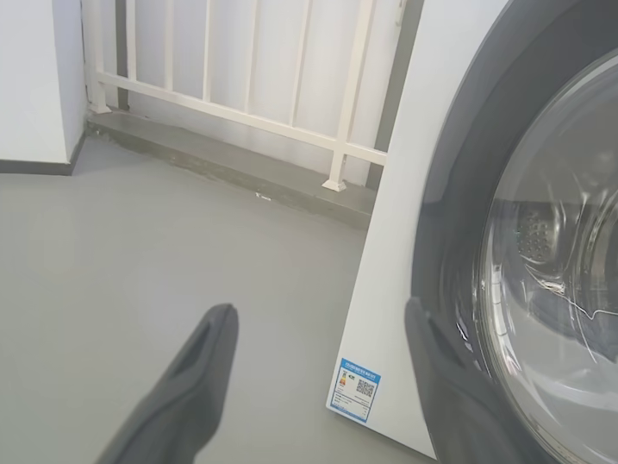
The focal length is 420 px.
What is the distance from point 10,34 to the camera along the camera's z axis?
1281 millimetres

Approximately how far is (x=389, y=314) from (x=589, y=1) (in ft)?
1.31

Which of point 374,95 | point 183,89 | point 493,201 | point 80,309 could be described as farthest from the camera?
point 183,89

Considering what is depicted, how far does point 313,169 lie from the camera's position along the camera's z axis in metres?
1.60

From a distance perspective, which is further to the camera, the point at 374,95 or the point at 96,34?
the point at 96,34

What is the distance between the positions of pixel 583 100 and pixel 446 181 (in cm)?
14.8

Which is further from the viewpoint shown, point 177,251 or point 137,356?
point 177,251

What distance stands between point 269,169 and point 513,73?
1221 mm

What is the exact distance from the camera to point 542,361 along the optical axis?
511mm

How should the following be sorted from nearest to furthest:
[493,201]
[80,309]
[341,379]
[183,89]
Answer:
[493,201] → [341,379] → [80,309] → [183,89]

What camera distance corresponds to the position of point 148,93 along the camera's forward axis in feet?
5.63

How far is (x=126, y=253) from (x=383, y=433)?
2.507 ft

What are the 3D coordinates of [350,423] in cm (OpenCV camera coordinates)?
(7.0, 32.3, 68.6)

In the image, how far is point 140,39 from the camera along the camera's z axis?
1.67m

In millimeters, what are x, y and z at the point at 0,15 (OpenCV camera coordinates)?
(-865, -607, 1258)

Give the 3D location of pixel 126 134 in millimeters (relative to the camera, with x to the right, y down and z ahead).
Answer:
(-693, -370, 1692)

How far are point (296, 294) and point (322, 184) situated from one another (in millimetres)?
594

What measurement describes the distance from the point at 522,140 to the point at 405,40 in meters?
0.93

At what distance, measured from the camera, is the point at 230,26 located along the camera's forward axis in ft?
4.90

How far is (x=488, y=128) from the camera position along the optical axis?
43.0 centimetres

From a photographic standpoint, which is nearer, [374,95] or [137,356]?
[137,356]

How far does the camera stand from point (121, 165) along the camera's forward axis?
1.61 m

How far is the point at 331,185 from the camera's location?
1.50 m
